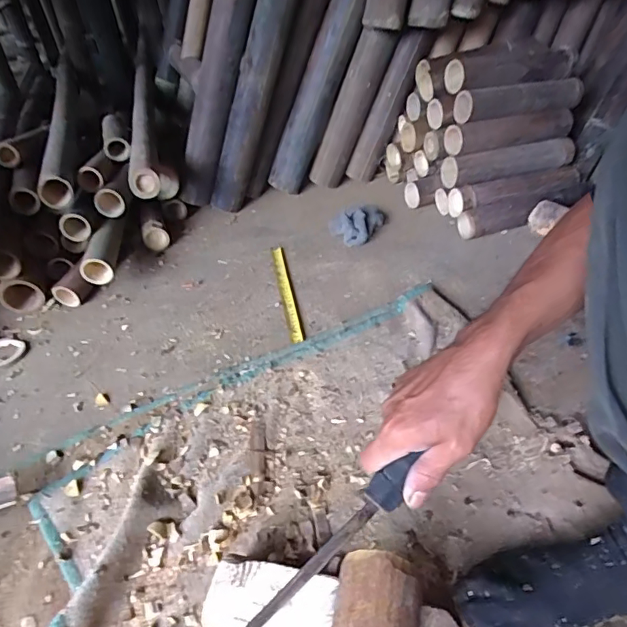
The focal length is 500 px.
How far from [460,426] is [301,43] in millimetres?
897

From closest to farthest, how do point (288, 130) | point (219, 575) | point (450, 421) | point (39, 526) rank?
point (450, 421)
point (219, 575)
point (39, 526)
point (288, 130)

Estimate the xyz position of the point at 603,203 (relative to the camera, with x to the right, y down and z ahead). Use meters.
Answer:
(0.173, -0.065, 0.311)

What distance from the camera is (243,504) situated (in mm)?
568

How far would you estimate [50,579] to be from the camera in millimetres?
516

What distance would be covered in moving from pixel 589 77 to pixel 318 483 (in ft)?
3.546

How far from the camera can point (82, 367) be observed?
78.3cm

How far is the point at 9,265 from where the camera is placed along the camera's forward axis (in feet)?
2.766

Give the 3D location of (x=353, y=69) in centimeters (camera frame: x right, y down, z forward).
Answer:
(8.0, -49.1, 104.9)

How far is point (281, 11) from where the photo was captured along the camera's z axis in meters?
0.966

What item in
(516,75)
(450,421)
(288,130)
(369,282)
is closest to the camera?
(450,421)

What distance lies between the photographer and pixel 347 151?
1.153 m

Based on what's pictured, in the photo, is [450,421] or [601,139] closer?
[450,421]

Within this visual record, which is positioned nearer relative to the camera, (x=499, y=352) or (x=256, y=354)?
(x=499, y=352)

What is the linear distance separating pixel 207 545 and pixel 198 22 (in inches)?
47.31

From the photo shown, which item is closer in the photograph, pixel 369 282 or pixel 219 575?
pixel 219 575

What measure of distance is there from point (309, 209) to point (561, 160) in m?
0.515

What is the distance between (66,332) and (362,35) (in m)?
0.791

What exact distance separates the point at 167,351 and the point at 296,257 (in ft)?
1.080

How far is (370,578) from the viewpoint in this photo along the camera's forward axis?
0.397 m

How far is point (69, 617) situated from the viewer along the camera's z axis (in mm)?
455

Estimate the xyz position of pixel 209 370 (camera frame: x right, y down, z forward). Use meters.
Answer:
(-0.160, 0.088, 0.755)

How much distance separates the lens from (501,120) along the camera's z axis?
3.268 ft
